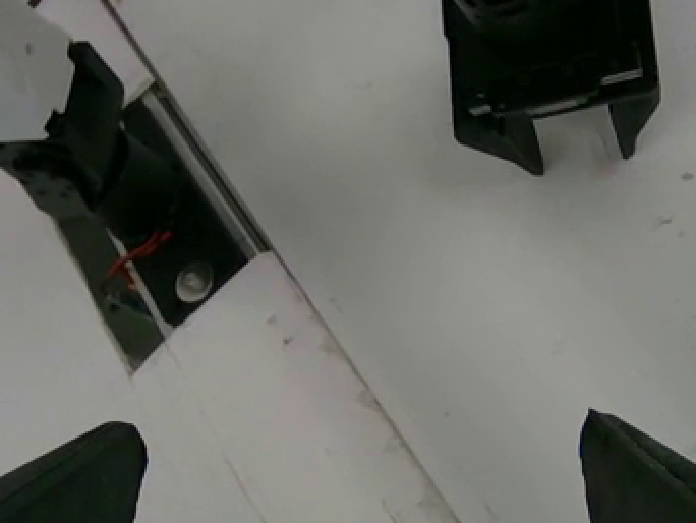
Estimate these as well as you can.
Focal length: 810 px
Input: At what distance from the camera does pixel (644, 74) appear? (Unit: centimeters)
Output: approx. 35.3 centimeters
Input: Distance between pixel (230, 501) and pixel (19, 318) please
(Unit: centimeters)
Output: approx. 25.8 centimeters
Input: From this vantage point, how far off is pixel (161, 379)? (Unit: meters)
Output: approx. 0.536 meters
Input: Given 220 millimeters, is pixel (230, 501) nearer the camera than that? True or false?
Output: false
